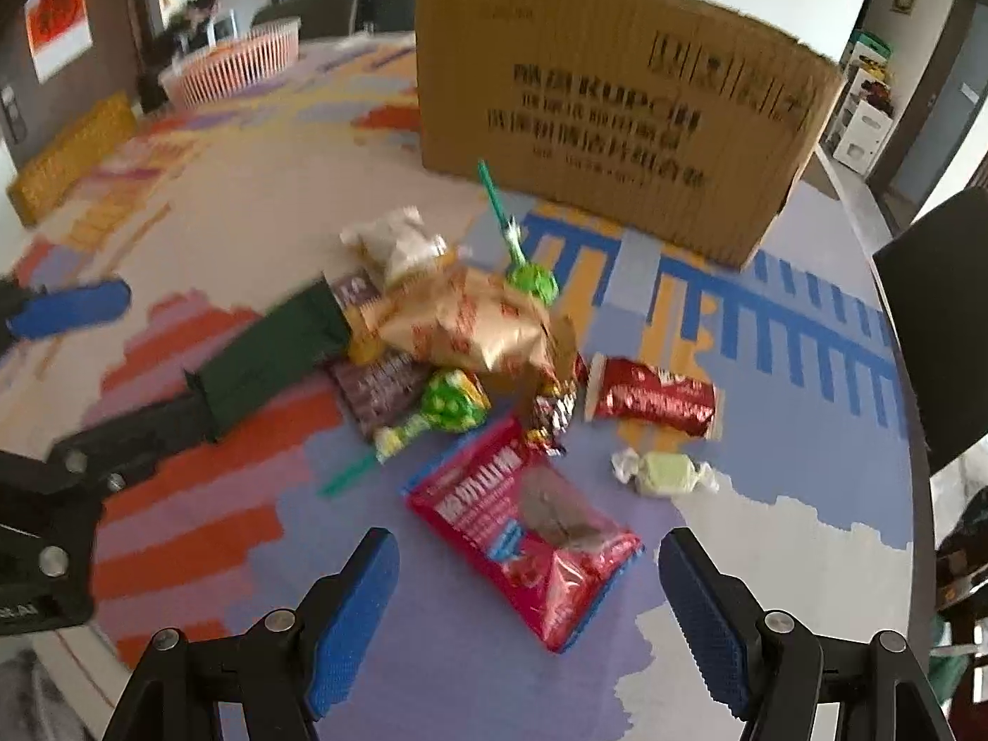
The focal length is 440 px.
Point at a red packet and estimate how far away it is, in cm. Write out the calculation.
Pixel: (497, 500)
Edges: (452, 449), (600, 600)
Span in pixels = √((600 − 452)² + (600 − 449)²) = 211 px
Actual span ≈ 7.7 cm
Distance = focal length × actual span / span in pixels = 440 × 7.7 / 211 = 16.1 cm
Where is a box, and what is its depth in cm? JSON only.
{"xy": [665, 115], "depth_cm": 17.5}
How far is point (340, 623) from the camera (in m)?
0.073
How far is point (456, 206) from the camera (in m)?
0.251
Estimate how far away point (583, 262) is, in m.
0.234
